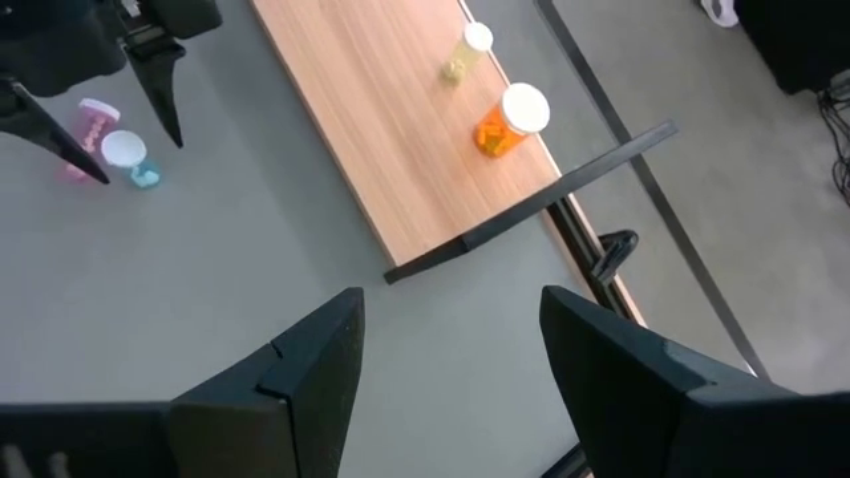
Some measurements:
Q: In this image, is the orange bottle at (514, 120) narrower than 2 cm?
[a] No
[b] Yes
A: a
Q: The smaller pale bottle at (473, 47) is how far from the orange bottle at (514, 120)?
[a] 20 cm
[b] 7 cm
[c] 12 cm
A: b
